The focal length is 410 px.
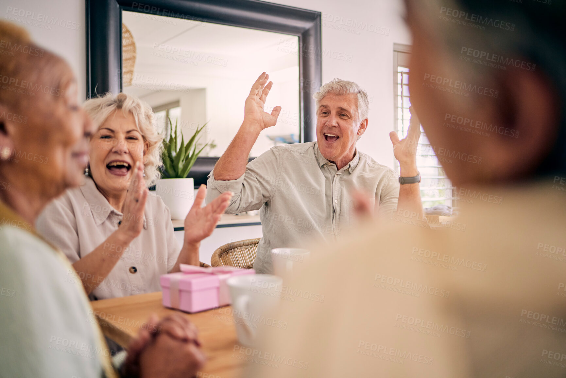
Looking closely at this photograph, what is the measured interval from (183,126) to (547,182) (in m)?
1.91

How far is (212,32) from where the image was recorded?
2160mm

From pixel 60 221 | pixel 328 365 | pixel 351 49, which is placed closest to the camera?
pixel 328 365

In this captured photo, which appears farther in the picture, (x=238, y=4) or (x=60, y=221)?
(x=238, y=4)

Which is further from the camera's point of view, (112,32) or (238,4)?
(238,4)

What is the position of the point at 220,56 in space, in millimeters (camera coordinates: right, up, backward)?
(-337, 712, -2211)

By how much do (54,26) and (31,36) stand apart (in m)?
1.48

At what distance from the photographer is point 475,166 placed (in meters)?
0.29

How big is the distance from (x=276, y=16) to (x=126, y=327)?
79.8 inches

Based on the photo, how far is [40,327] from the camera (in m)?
0.38

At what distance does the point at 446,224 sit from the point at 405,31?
142 millimetres

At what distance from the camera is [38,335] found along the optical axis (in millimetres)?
386

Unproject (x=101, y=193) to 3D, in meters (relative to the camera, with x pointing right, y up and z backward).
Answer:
(-0.46, -0.01, -1.04)

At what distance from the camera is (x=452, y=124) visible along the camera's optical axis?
28 cm

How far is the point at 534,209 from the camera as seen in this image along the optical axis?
288mm

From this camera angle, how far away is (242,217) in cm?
214

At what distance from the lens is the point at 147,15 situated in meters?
1.96

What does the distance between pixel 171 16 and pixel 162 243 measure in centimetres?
136

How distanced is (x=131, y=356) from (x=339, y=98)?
1.41 metres

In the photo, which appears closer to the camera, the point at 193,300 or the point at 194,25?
the point at 193,300

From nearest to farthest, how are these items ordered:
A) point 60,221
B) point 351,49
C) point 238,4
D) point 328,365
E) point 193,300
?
point 328,365 → point 193,300 → point 60,221 → point 238,4 → point 351,49

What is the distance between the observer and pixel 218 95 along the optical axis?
7.17 feet

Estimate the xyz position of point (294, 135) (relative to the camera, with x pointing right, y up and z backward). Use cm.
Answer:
(7, 31, -240)
